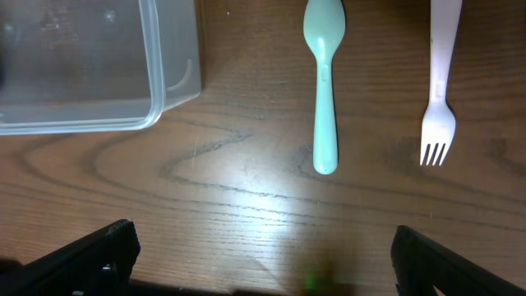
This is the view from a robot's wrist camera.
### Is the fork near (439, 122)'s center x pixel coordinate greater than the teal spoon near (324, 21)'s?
yes

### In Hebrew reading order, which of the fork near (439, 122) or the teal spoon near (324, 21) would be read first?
the fork

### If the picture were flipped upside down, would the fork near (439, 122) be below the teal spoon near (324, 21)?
no

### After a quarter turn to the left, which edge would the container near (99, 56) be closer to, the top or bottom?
bottom

